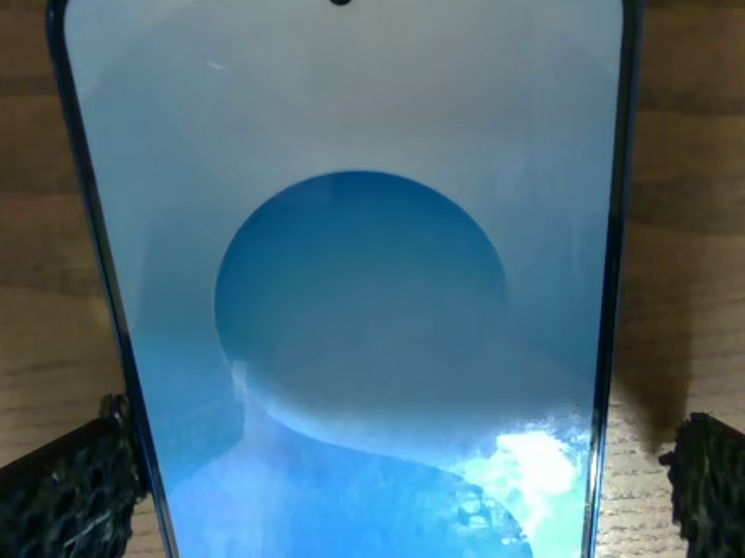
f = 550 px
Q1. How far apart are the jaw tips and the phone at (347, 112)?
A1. 5.8 cm, roughly.

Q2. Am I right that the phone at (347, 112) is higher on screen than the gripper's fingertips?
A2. Yes.

